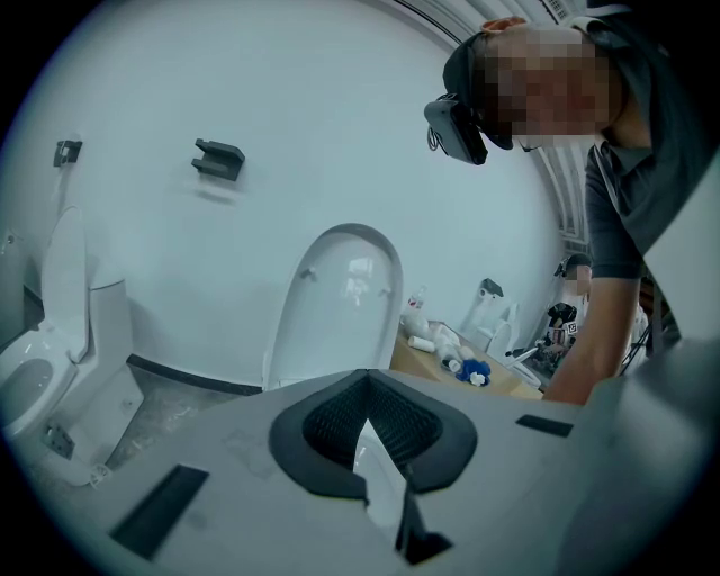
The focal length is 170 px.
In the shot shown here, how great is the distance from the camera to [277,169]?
50.6 centimetres

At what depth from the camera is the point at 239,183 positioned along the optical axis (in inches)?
18.63

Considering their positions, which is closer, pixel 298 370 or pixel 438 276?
pixel 298 370

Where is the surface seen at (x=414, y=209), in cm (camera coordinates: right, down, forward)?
(24.9, -36.6, 75.6)

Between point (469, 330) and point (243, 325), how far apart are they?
4.771 ft

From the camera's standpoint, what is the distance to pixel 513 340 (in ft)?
5.05

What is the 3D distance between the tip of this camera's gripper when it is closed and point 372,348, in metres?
0.50

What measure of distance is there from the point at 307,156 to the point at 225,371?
3.418 feet

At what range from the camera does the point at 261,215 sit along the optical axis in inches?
21.29

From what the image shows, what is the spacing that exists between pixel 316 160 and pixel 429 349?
2.713 ft

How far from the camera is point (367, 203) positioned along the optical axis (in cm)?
66.8

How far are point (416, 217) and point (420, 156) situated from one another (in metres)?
0.30

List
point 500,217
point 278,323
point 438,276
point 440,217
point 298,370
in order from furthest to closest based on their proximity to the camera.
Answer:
point 500,217 > point 438,276 > point 440,217 > point 298,370 > point 278,323

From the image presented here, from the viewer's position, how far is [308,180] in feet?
1.84

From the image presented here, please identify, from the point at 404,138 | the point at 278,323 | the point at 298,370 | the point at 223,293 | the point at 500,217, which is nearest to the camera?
the point at 278,323

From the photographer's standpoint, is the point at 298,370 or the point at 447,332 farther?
the point at 447,332

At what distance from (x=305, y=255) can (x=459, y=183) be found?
3.127 ft

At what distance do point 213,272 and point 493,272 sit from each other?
5.761ft

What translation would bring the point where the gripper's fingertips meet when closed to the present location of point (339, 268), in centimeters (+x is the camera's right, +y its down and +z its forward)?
(-7.3, -10.3, 35.8)

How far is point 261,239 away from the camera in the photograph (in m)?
0.57

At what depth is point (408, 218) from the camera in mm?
760

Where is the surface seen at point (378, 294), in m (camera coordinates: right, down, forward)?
(0.052, 0.027, 0.548)

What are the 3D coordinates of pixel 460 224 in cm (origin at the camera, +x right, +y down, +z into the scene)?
(57.9, -36.5, 89.1)

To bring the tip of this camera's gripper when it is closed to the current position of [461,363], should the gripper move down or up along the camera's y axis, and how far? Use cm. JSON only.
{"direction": "down", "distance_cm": 21.0}

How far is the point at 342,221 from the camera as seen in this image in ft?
2.15

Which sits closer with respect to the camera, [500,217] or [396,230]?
[396,230]

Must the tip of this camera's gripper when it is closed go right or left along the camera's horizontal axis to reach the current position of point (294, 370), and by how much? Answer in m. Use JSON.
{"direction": "left", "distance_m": 0.209}
